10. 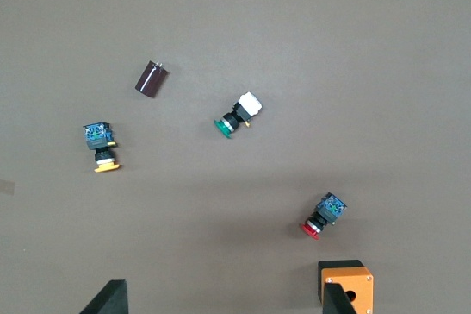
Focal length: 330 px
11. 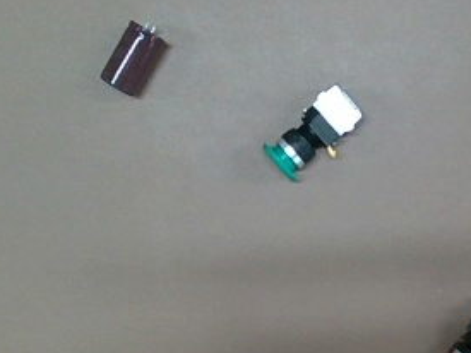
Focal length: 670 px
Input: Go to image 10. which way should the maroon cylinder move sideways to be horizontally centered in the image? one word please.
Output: right
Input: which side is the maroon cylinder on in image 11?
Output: left
